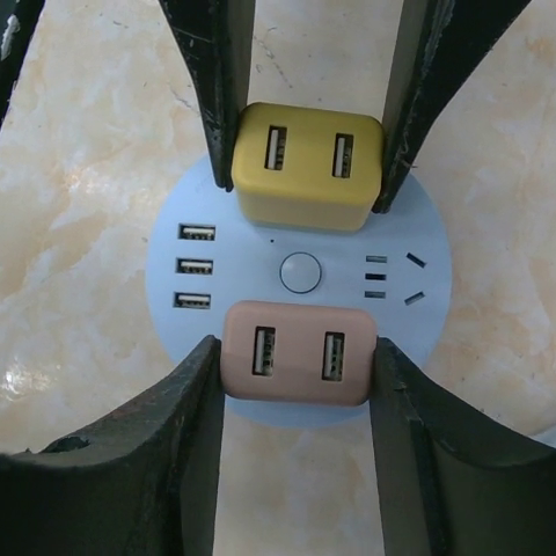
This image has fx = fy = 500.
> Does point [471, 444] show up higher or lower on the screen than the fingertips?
Lower.
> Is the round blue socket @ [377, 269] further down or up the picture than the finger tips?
Up.
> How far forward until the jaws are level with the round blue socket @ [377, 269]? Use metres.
Approx. 0.037 metres.
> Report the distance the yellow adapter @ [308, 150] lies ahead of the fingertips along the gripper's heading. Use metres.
Approx. 0.032 metres.
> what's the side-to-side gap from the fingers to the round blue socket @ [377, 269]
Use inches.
Right: 1.0 inches.
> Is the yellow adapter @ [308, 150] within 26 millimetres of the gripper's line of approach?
No.
